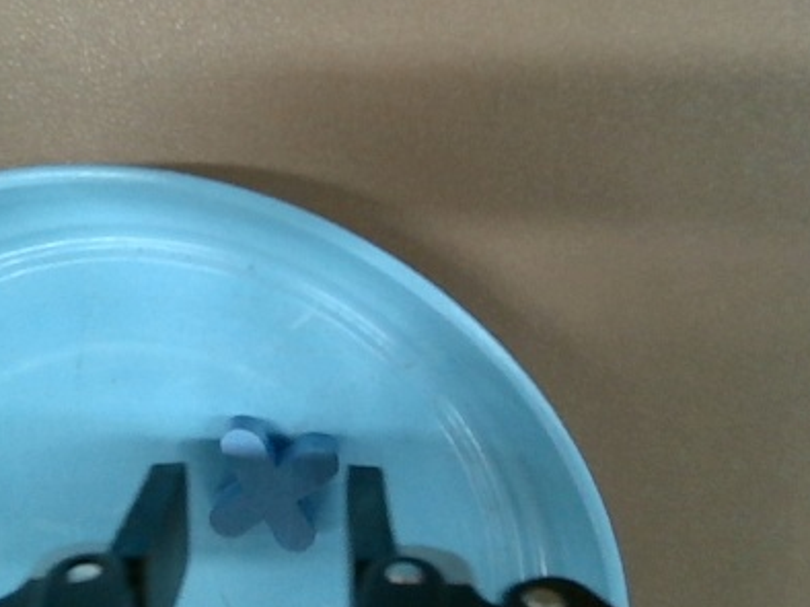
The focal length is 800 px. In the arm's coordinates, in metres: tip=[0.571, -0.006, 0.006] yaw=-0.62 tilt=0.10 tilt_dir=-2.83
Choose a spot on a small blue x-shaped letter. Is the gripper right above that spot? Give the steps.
Small blue x-shaped letter: pixel (272, 482)
Spot straight below the gripper: (263, 539)
Gap right in the picture ≈ 0.002 m
Gap up in the picture ≈ 0.013 m
Picture right, in the arm's axes = (cos(yaw), sin(yaw)) = (cos(-0.62), sin(-0.62)) = (0.814, -0.581)
Picture up, in the arm's axes = (-sin(yaw), cos(yaw)) = (0.581, 0.814)
Move = gap right × picture right + gap up × picture up = 0.002 × (0.814, -0.581) + 0.013 × (0.581, 0.814) = (0.009, 0.009) m
New position = tip + move = (0.571, -0.006) + (0.009, 0.009) = (0.580, 0.003) m
Distance to move = √(0.009² + 0.009²) = 0.013 m
Lined up (within 0.02 m)? 0.013 < 0.02, so yes
